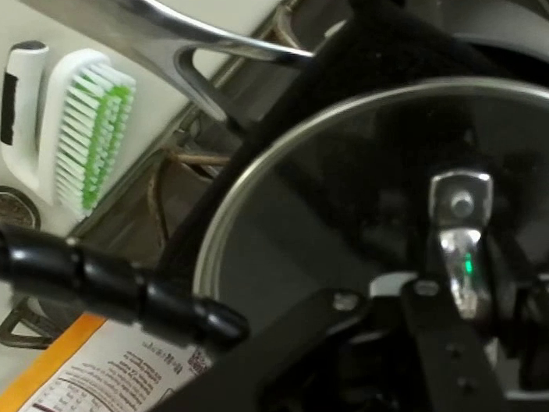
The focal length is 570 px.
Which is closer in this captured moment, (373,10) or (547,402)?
(547,402)

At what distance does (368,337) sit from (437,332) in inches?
0.77

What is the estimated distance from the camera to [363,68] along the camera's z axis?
17.4cm

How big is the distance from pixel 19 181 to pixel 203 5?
0.585ft

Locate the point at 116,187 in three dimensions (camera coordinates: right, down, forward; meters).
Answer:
(-0.101, -0.012, 0.391)

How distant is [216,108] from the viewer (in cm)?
21.0

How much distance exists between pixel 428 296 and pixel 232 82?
23.8 cm

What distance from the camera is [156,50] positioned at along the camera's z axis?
19.3cm

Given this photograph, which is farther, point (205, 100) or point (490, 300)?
point (205, 100)

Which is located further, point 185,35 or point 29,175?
point 29,175

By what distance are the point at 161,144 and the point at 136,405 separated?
15.3 cm

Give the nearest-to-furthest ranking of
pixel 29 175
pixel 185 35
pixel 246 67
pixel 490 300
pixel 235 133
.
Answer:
pixel 490 300 < pixel 185 35 < pixel 235 133 < pixel 246 67 < pixel 29 175

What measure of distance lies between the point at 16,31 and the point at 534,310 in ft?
1.082

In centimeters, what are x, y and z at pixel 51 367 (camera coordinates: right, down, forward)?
(-11.9, 8.7, 32.9)

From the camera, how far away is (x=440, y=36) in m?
0.168

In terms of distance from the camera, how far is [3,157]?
1.238 ft

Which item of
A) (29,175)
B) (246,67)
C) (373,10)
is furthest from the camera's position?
(29,175)

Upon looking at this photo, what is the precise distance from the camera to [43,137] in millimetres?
349

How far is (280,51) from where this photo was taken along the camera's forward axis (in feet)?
0.648

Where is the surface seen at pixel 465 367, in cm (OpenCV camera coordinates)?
(3.1, 2.6, 8.9)

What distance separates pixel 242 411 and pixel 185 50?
13.7cm

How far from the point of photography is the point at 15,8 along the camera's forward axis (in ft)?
1.120

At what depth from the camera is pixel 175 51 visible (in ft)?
0.634
